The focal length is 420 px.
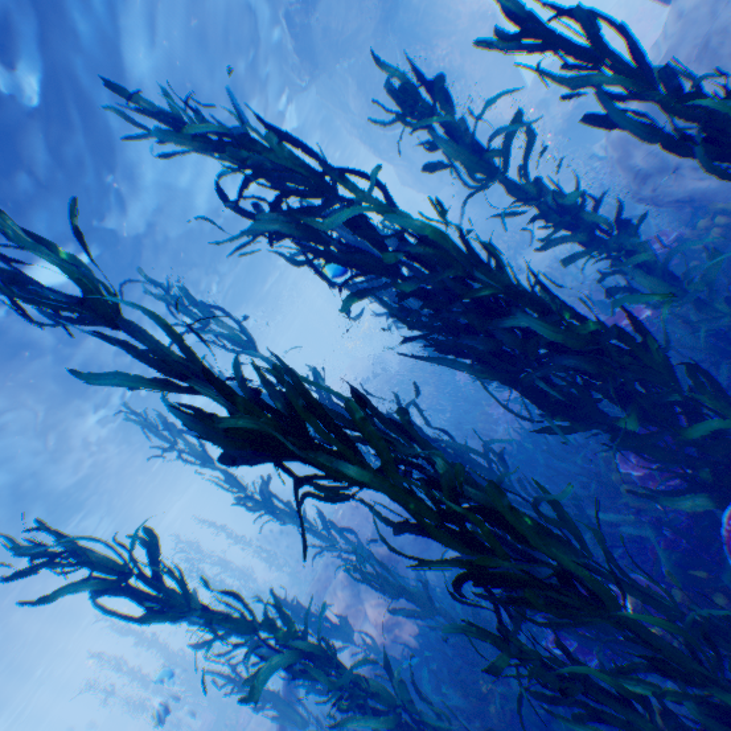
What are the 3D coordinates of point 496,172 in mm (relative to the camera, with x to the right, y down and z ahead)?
(1489, -2221, 5013)

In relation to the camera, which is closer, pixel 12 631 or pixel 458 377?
pixel 458 377

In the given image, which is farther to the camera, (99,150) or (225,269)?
(225,269)

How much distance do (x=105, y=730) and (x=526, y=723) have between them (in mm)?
53054

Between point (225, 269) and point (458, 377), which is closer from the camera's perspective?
point (458, 377)

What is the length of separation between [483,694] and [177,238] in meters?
16.4

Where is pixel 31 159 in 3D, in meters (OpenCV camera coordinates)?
(-6.97, -4.28, 8.46)

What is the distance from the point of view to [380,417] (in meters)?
3.16

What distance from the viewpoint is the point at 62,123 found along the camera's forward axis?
8740 mm

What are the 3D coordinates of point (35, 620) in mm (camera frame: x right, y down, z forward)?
(-19916, 15354, 24068)

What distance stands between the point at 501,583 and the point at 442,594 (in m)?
7.37

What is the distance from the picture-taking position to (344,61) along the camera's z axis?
17.6 metres

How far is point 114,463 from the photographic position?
22.4m

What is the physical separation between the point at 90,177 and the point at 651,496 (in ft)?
42.1

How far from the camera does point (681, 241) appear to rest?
7.53 meters

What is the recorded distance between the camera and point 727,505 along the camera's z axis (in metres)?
4.11

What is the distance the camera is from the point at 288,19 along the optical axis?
13.1 meters

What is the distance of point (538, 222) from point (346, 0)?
11316mm

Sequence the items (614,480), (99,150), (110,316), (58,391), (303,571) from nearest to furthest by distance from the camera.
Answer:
1. (110,316)
2. (614,480)
3. (99,150)
4. (58,391)
5. (303,571)

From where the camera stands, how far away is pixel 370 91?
1885cm

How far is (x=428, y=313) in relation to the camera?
417cm

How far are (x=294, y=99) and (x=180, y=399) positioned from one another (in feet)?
62.5

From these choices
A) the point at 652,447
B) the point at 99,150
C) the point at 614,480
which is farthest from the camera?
the point at 99,150
